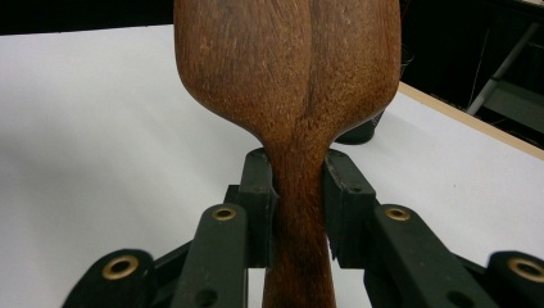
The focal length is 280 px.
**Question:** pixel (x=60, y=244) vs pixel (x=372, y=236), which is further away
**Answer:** Between pixel (x=372, y=236) and pixel (x=60, y=244), the one that lies farther from the camera is pixel (x=60, y=244).

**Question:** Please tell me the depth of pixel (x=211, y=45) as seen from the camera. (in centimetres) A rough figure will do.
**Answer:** The camera's distance to pixel (x=211, y=45) comes out to 9 centimetres.

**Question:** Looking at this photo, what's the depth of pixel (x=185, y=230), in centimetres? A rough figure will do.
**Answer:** Looking through the camera, pixel (x=185, y=230) is about 20 centimetres away.

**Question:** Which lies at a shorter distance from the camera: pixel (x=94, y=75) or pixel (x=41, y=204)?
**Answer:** Of pixel (x=94, y=75) and pixel (x=41, y=204), the shallower in depth is pixel (x=41, y=204).

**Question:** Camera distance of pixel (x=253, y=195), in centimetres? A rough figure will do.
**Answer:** The camera is separated from pixel (x=253, y=195) by 7 centimetres.

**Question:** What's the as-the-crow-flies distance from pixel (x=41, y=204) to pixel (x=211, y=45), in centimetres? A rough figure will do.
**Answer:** The segment joining pixel (x=41, y=204) and pixel (x=211, y=45) has a length of 19 centimetres.

